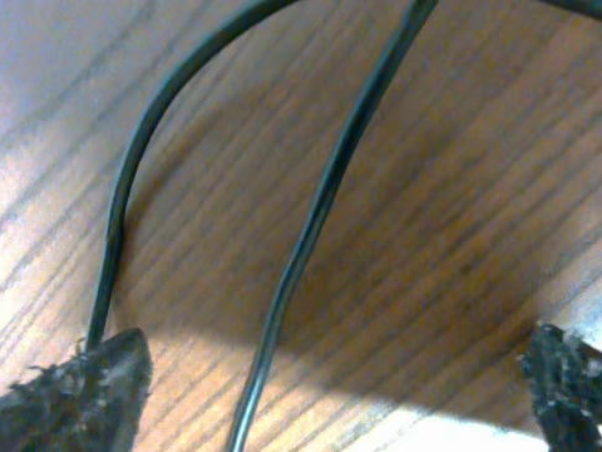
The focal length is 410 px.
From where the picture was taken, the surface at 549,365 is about 8 cm away.
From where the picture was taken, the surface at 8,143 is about 13 cm away.
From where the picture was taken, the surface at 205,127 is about 11 cm away.
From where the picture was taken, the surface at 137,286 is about 12 cm away.
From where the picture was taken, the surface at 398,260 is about 10 cm away.
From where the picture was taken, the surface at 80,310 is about 13 cm away.
